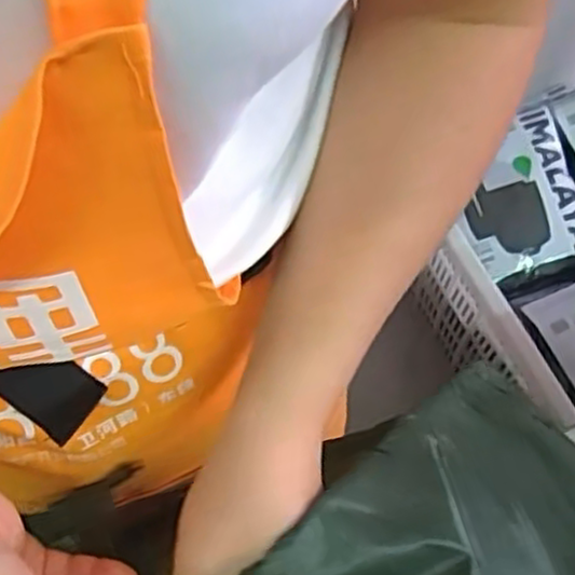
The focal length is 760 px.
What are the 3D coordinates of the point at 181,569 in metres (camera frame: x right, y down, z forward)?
(-0.043, 0.113, 0.295)

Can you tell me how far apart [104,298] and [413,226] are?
0.430 feet

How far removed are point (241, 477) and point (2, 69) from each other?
0.564 feet

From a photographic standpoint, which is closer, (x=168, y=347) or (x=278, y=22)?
(x=278, y=22)

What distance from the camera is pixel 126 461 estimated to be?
0.36 meters

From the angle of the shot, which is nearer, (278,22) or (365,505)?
(278,22)

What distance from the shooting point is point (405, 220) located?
0.32 metres

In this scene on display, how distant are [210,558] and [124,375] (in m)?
0.09

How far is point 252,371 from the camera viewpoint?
31.2 centimetres

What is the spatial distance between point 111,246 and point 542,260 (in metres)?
0.97

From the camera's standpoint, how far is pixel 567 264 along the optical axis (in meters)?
1.13

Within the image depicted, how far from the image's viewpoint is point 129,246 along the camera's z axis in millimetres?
241

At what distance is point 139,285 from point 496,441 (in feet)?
0.77

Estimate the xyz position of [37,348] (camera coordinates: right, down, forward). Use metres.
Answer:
(-0.090, 0.022, 0.272)

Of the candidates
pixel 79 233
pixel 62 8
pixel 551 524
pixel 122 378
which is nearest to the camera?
pixel 62 8

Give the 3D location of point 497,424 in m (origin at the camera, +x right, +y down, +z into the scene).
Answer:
(0.115, 0.076, 0.414)

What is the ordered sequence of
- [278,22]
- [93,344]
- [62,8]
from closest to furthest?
1. [62,8]
2. [278,22]
3. [93,344]

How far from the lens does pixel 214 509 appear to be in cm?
29.6

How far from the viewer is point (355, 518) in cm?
30.0

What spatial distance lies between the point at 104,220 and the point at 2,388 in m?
0.13

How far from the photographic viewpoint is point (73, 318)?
260 mm

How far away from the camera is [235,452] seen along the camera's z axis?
0.30 m
